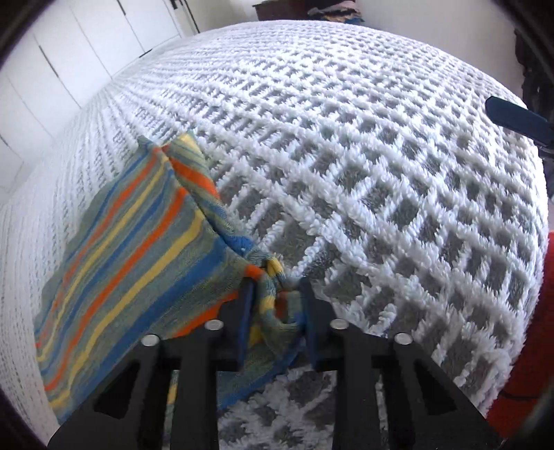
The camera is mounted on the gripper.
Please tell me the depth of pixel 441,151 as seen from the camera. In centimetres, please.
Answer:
Approx. 11.8 cm.
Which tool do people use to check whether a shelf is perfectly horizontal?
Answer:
A spirit level
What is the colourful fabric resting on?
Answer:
It is lying on a bumpy grey and white covering.
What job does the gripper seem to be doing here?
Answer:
Folding or picking up cloth
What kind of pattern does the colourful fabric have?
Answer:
It has stripes in blue, orange and yellow.
